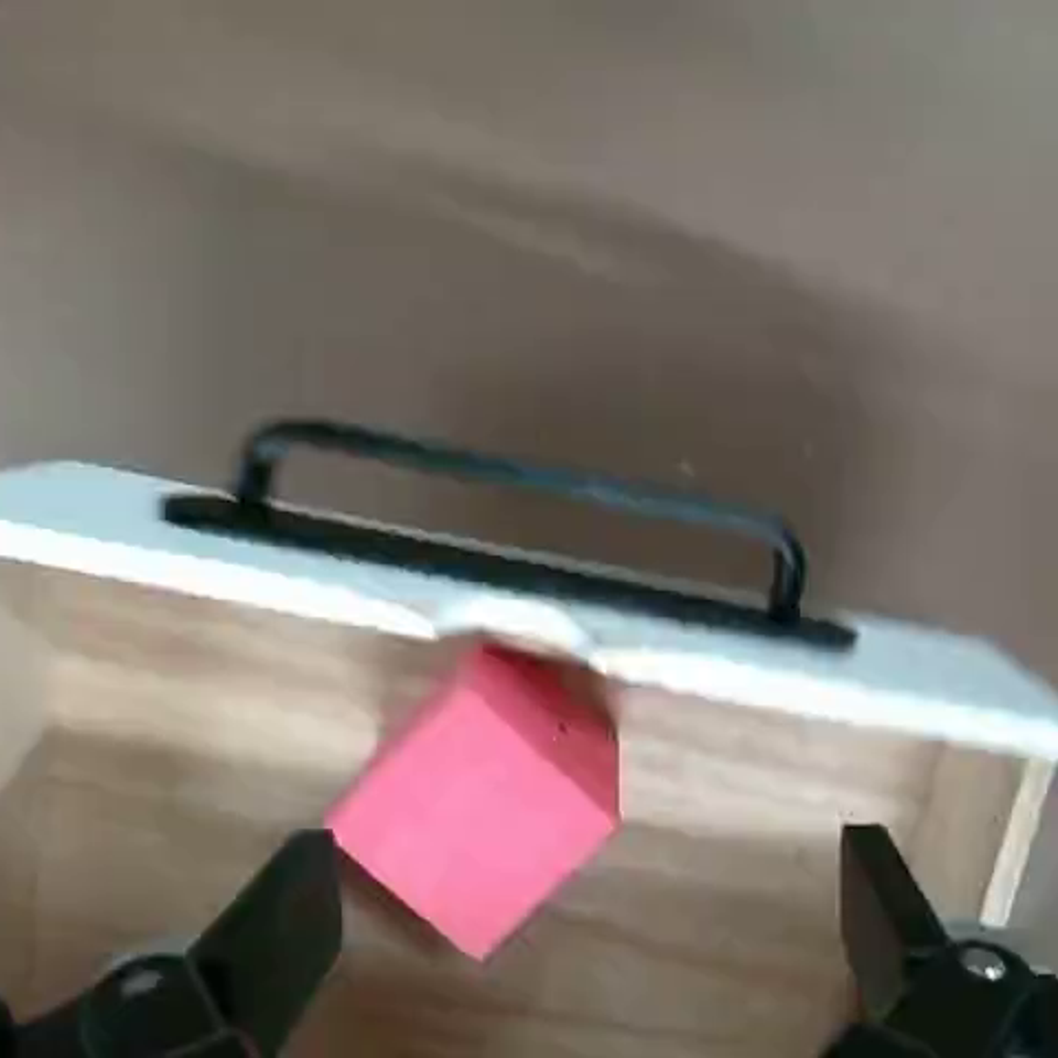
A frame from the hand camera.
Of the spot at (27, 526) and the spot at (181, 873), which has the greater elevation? The spot at (27, 526)
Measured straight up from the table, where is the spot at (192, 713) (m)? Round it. 0.12 metres
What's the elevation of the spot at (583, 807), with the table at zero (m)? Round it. 0.18 metres
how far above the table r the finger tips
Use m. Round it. 0.25 metres
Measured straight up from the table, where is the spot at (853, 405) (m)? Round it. 0.00 metres
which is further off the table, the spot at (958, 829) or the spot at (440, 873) The spot at (440, 873)
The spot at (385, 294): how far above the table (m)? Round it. 0.00 metres
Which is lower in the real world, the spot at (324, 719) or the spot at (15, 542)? The spot at (324, 719)
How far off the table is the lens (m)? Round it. 0.39 metres
